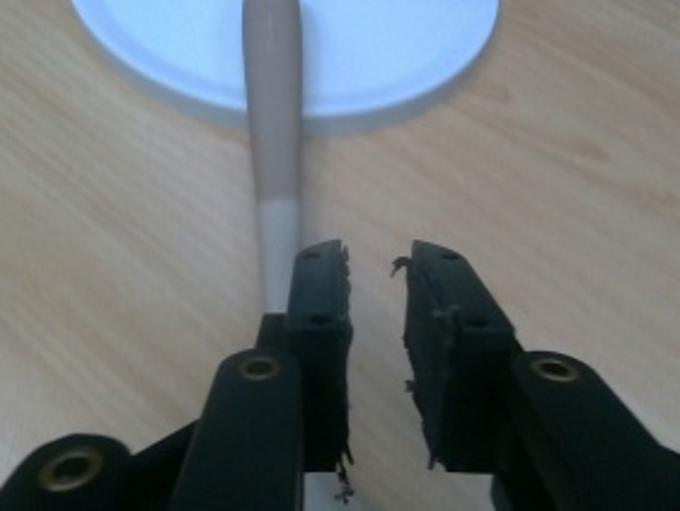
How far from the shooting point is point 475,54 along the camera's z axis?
239mm

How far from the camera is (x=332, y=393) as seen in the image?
3.04 inches

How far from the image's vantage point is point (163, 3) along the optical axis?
233 millimetres

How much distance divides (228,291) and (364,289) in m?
0.048

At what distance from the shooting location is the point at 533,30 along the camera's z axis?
27.1 cm

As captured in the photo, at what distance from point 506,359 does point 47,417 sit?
141mm

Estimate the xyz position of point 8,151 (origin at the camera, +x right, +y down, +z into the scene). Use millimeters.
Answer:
(-127, -40, 197)

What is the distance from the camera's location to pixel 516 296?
7.75 inches

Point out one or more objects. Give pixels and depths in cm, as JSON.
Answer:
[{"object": "spatula handle", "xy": [274, 107], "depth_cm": 19.7}]

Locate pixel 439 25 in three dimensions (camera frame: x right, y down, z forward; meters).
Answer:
(0.046, -0.107, 0.247)

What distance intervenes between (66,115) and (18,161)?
0.089 feet

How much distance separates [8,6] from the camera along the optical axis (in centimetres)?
23.3

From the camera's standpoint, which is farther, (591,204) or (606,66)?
(606,66)

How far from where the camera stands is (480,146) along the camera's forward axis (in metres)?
0.229

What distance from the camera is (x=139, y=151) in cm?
20.5

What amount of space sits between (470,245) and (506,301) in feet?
0.083

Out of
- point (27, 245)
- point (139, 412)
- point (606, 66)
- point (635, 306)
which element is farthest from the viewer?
point (606, 66)

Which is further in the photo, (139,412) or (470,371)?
(139,412)
